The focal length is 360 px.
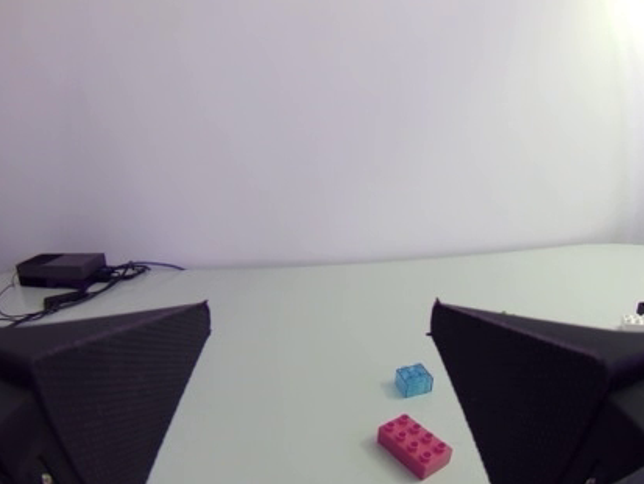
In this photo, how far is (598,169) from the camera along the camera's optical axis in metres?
0.777

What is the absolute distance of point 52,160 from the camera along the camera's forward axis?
72.1cm

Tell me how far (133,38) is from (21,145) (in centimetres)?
45.9

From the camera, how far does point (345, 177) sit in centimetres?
76.6

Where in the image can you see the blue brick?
(412, 378)

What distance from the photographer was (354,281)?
69.2 cm

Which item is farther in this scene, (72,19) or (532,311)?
(72,19)

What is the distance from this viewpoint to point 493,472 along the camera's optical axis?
0.069 meters

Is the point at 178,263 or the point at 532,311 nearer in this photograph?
the point at 532,311

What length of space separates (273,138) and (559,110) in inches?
29.16

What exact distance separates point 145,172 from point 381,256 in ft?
1.924

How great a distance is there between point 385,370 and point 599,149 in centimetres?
90.7

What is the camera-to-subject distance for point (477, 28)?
0.679 m

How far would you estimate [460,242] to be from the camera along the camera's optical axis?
814 mm

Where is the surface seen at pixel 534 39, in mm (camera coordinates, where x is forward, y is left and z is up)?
(684, -554, 509)

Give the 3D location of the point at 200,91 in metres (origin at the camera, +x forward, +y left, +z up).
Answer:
(0.704, 0.271, 0.331)

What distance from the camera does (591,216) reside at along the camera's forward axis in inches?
31.96

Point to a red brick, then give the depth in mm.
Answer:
[412, 445], 251 mm
